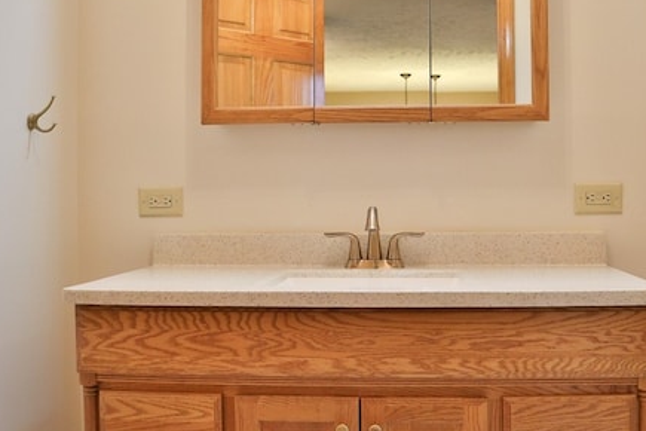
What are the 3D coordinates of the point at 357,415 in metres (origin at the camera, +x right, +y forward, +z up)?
(0.07, 1.08, -0.38)

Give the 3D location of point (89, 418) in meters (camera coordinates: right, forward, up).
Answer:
(-0.45, 1.17, -0.40)

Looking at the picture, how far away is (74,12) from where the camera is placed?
1.70 metres

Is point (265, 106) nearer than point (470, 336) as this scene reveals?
No

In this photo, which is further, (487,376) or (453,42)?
(453,42)

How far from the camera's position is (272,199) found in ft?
5.40

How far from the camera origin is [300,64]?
1575 millimetres

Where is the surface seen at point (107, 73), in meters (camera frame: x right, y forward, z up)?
(-0.62, 1.70, 0.41)

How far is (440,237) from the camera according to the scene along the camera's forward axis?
5.04ft

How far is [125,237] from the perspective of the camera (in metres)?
1.71

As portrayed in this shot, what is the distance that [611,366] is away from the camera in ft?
3.34

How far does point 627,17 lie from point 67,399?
6.20 ft

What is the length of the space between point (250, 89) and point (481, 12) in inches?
26.4

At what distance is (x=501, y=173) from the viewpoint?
61.2 inches

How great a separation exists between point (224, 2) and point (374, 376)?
1.11 metres

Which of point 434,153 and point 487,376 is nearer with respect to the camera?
point 487,376

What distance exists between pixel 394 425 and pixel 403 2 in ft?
3.56

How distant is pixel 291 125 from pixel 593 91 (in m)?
0.85

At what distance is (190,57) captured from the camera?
5.47ft

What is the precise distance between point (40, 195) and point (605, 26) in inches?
62.4

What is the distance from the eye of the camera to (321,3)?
1.57m
